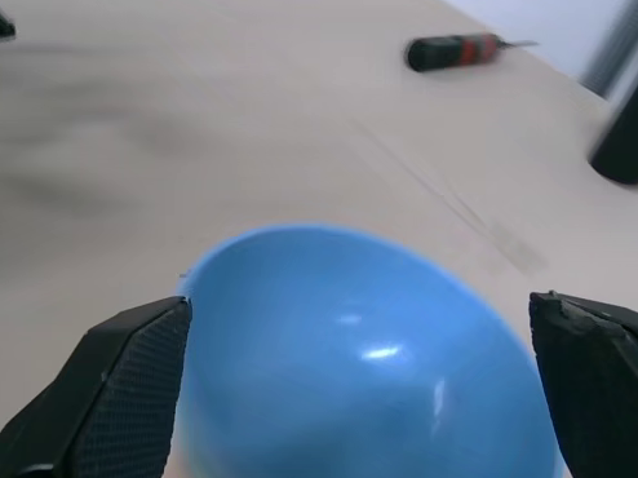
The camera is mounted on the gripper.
**Question:** Which is further off, the point at x=89, y=457 or the point at x=466, y=45?
A: the point at x=466, y=45
B: the point at x=89, y=457
**Answer:** A: the point at x=466, y=45

**Question:** Depth reading at the point at x=611, y=186?
A: 245 mm
B: 479 mm
**Answer:** B: 479 mm

**Question:** Depth estimate for the point at x=452, y=51, please.
A: 552 mm
B: 1126 mm
**Answer:** A: 552 mm

**Question:** Say the depth of the point at x=120, y=367.
A: 133 mm
B: 68 mm
**Answer:** B: 68 mm

**Question:** Camera distance of the point at x=153, y=371?
A: 43 mm
B: 80 mm
**Answer:** B: 80 mm

**Question:** depth of the point at x=93, y=341
A: 8 mm
B: 16 mm
C: 35 mm
D: 74 mm
**Answer:** D: 74 mm

